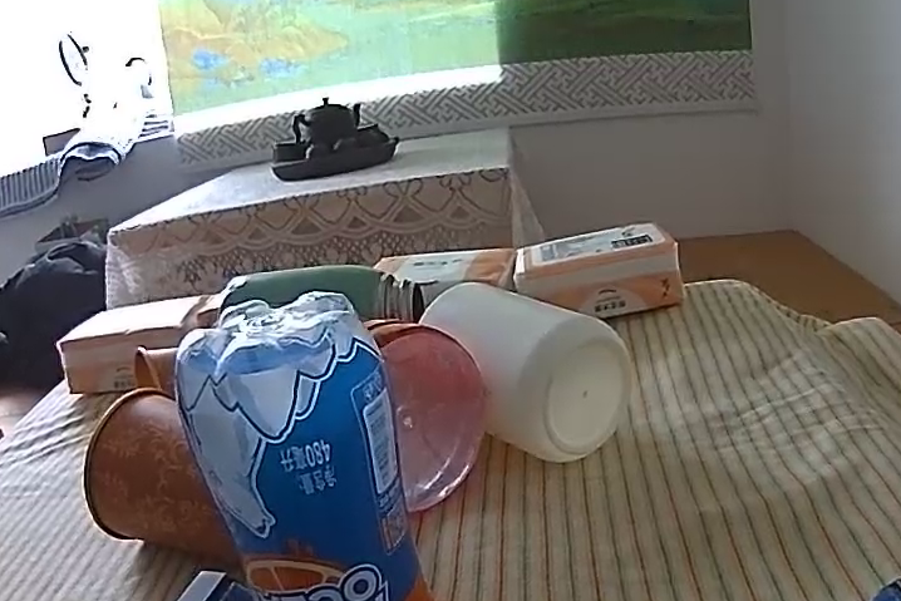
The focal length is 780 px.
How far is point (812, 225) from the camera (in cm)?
197.4
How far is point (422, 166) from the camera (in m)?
1.397
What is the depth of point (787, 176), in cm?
209.5
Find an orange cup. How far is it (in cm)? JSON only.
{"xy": [154, 466], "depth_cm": 29.3}
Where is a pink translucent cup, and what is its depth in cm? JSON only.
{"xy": [437, 413], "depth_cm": 34.1}
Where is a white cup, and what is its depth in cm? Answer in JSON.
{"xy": [543, 369], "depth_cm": 35.7}
